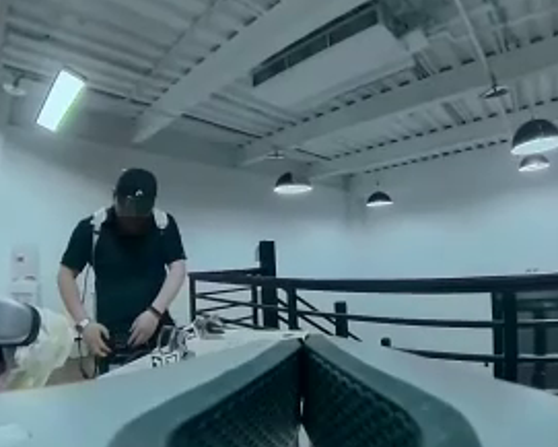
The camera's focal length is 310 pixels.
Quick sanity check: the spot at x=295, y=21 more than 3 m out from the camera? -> No
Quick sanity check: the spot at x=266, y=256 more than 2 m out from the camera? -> Yes
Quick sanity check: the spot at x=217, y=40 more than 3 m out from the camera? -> No
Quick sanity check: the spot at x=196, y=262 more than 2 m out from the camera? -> Yes
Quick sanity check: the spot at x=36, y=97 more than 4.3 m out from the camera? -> No
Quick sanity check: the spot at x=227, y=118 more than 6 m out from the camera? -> No
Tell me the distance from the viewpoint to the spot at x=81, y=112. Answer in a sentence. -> The camera sees the spot at x=81, y=112 at a depth of 3.30 m.
